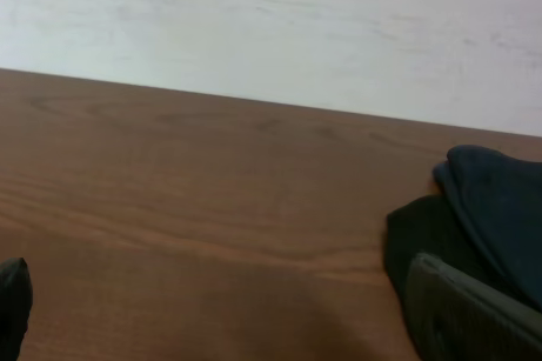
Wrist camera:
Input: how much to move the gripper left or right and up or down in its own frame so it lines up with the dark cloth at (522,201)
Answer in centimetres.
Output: right by 28.2 cm, down by 11.9 cm
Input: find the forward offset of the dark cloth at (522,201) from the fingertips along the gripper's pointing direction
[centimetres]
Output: 22.7 cm
